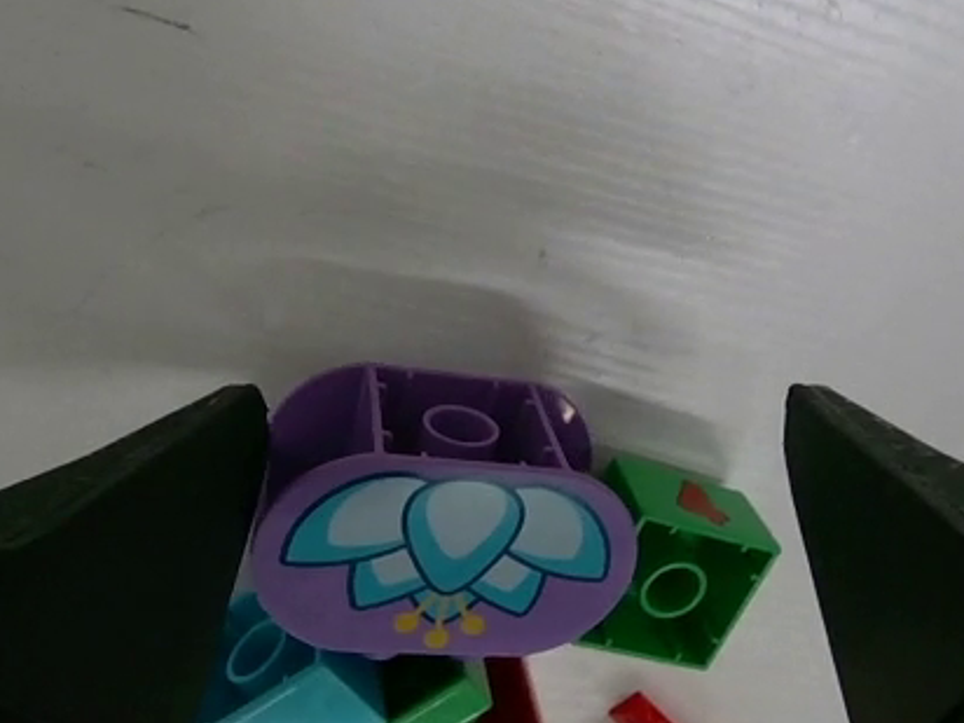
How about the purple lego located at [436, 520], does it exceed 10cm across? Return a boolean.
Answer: False
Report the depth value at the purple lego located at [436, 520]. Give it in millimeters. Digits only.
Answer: 143
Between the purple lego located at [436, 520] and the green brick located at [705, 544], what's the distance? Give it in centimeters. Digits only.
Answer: 5.9
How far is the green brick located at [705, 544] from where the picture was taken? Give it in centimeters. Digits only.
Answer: 17.6
